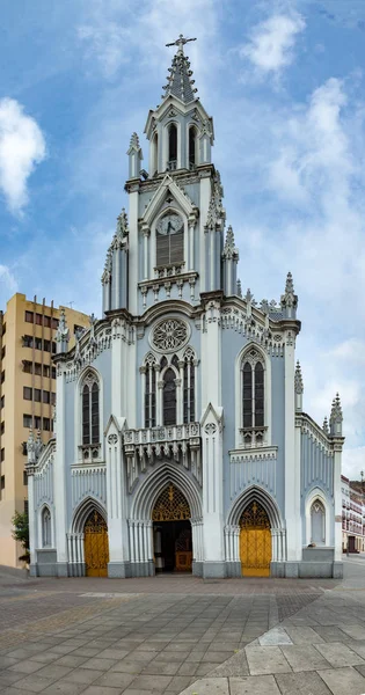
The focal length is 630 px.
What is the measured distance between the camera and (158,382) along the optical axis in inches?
1288

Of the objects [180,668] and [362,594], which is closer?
[180,668]

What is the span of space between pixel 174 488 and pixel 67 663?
20.9 m

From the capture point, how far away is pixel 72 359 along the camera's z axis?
116 ft

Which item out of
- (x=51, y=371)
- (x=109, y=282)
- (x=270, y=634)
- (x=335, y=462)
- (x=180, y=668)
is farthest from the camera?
(x=51, y=371)

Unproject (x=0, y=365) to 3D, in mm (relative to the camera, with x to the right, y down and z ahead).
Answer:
(-16379, 1617, 57031)

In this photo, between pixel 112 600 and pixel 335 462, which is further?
pixel 335 462

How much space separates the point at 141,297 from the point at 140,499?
1073 centimetres

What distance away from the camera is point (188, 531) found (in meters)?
34.4

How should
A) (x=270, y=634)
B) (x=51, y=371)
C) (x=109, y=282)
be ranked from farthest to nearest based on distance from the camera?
1. (x=51, y=371)
2. (x=109, y=282)
3. (x=270, y=634)

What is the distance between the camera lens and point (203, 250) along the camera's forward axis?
33.4 metres

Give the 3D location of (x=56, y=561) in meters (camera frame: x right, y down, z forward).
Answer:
(-6.74, 11.40, 33.78)

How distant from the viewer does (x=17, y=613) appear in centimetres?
1798

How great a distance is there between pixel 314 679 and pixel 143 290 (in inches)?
1046

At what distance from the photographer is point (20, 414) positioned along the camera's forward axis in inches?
2127

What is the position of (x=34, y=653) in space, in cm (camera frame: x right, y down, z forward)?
(-275, 569, 1177)

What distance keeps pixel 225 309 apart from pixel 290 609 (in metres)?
17.4

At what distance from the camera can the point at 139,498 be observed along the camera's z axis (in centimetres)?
3178

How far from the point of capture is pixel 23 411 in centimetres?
5434

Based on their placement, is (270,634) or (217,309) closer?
(270,634)

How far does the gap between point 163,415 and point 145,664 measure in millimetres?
21711

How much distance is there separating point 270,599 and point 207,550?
994 cm

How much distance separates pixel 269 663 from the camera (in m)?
10.4
